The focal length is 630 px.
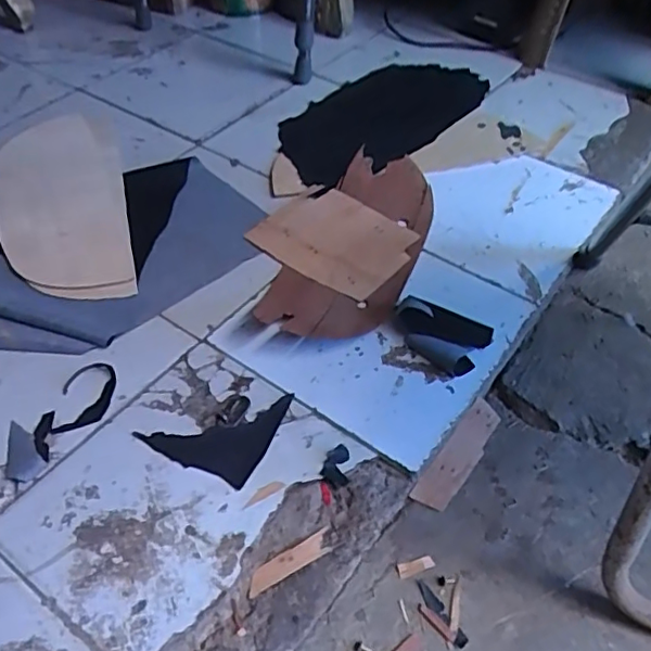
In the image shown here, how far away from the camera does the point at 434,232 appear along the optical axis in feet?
2.86

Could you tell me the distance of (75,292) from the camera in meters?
0.78

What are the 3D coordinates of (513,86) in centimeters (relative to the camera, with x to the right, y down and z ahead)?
(34.9, -44.3, 117.1)

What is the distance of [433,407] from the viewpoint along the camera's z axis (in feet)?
2.27

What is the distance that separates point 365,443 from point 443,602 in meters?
0.17

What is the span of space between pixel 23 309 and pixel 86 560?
0.33m

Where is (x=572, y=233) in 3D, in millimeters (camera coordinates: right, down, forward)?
(343, -127, 879)

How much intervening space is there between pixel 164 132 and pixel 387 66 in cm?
45.6

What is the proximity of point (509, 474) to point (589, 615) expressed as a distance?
0.14 meters

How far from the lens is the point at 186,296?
793mm

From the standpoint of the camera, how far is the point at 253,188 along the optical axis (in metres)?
0.93

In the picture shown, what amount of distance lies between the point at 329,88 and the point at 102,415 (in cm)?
78.8

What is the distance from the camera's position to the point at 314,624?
55.0 cm

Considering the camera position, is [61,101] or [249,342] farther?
[61,101]

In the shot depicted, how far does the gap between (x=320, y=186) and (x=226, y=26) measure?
641mm

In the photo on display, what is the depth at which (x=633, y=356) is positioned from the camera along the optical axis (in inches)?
29.39

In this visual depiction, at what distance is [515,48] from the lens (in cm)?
127.2

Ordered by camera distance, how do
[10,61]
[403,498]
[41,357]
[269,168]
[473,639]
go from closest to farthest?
[473,639]
[403,498]
[41,357]
[269,168]
[10,61]

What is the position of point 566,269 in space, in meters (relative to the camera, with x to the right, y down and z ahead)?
(0.320, -0.074, 0.838)

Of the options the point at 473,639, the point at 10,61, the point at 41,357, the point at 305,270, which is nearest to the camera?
the point at 473,639

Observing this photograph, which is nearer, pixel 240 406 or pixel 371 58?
pixel 240 406

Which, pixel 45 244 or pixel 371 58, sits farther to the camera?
pixel 371 58

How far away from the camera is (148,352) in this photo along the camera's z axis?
28.80 inches
